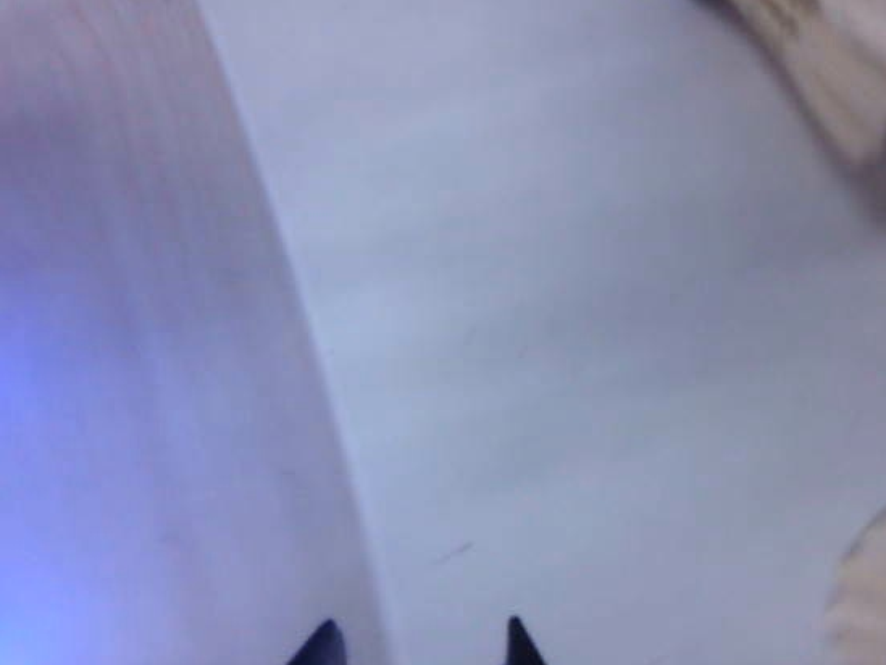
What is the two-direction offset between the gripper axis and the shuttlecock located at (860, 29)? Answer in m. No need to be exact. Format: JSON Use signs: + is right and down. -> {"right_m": 0.10, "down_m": -0.05}
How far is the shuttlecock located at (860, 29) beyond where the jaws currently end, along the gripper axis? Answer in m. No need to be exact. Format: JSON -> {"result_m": 0.14}
